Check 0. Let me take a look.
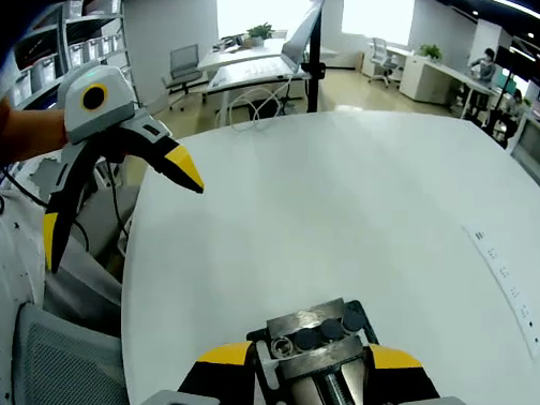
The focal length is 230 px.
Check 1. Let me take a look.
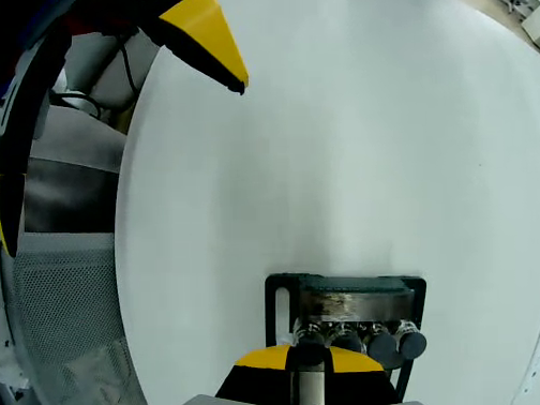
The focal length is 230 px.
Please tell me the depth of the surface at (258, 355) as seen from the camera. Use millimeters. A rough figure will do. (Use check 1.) 81
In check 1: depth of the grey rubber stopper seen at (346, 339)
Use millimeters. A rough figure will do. 110
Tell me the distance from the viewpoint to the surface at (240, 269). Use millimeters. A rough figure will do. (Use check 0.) 286
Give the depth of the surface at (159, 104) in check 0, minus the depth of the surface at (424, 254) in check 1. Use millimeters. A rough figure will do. 2721
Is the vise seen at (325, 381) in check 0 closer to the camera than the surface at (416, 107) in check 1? Yes
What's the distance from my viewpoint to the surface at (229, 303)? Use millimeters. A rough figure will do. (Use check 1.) 184
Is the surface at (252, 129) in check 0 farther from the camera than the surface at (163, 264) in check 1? Yes
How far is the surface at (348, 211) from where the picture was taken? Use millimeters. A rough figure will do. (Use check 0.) 339
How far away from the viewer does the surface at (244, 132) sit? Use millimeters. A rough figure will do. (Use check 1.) 202
